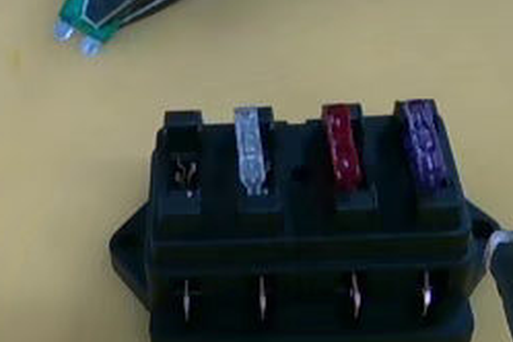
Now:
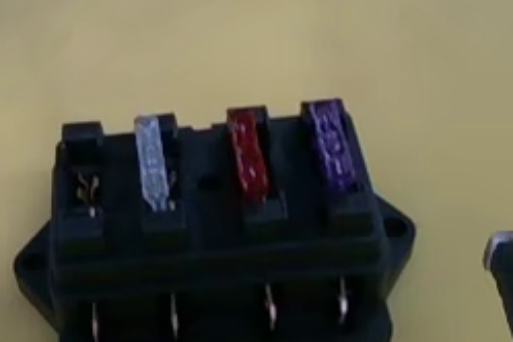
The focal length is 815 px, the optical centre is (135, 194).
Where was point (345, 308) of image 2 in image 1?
[428, 300]
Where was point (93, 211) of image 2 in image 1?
[190, 193]
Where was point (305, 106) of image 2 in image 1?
[400, 105]
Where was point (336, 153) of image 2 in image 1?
[428, 149]
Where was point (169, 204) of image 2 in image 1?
[264, 190]
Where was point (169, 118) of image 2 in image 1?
[267, 111]
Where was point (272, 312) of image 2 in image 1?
[357, 299]
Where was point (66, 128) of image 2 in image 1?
[168, 115]
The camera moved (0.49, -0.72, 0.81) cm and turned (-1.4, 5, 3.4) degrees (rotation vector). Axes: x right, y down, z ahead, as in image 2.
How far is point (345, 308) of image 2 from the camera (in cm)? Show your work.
In image 1: (428, 300)
Lens distortion: small
Without the rotation = (428, 300) rotated by (1.4, -5, -3.4) degrees = (354, 262)
Disparity in y = 262 - 308 = -46 px
Pixels from centre = 262 - 194 = 68 px
Depth = (focal length * move down - pixels from centre * move ahead) / disparity = (815 * (-0.72) - 68 * 0.81) / (-46) = (-586.8 - 55.08) / (-46) = -641.88 / (-46) = 14.0 cm
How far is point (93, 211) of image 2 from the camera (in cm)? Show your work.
In image 1: (190, 193)
Lens distortion: small
Without the rotation = (190, 193) rotated by (1.4, -5, -3.4) degrees = (118, 172)
Disparity in y = 172 - 211 = -39 px
Pixels from centre = 172 - 194 = -22 px
Depth = (focal length * move down - pixels from centre * move ahead) / disparity = (815 * (-0.72) - (-22) * 0.81) / (-39) = (-586.8 - (-17.82)) / (-39) = -568.98 / (-39) = 14.6 cm
